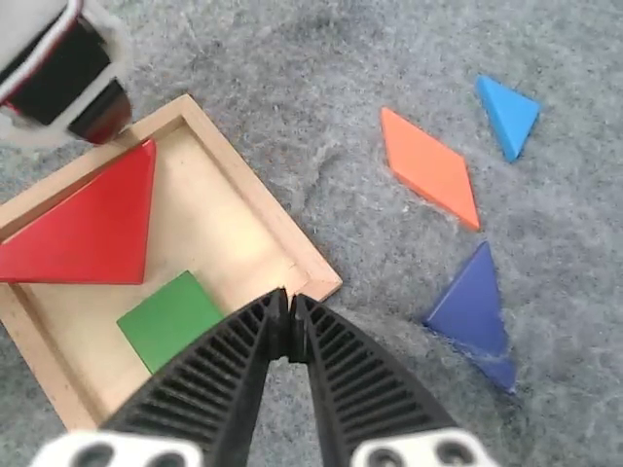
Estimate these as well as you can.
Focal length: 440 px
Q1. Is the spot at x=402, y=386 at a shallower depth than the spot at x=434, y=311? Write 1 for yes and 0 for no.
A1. 1

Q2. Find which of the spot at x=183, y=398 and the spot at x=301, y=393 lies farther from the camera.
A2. The spot at x=301, y=393 is further away.

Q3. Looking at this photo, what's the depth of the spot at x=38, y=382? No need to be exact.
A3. Somewhere near 18 cm.

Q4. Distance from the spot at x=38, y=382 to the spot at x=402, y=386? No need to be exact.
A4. Roughly 17 cm.

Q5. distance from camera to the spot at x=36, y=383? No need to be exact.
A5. Roughly 19 cm from the viewpoint.

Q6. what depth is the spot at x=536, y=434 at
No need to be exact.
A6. Its depth is about 18 cm.

